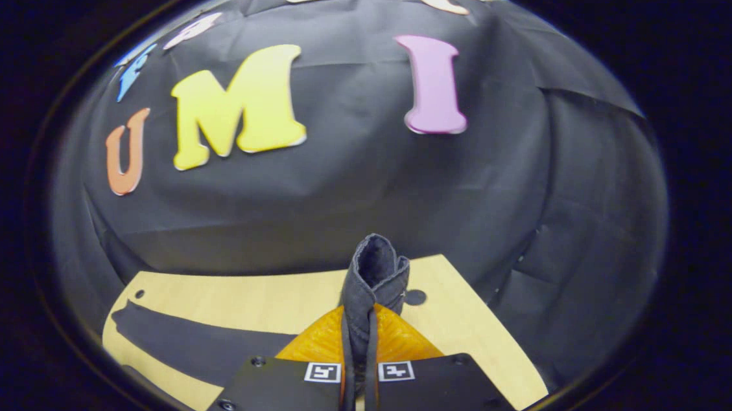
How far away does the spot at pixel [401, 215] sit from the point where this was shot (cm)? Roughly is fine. 50 cm.
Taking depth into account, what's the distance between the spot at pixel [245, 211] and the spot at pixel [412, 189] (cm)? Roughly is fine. 39 cm.
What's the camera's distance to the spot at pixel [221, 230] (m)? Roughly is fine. 0.43 m.
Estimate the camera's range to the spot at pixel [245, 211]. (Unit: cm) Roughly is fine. 42 cm.
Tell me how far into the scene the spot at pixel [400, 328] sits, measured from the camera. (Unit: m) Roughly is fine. 0.10 m.
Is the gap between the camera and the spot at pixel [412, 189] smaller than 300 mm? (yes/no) No.
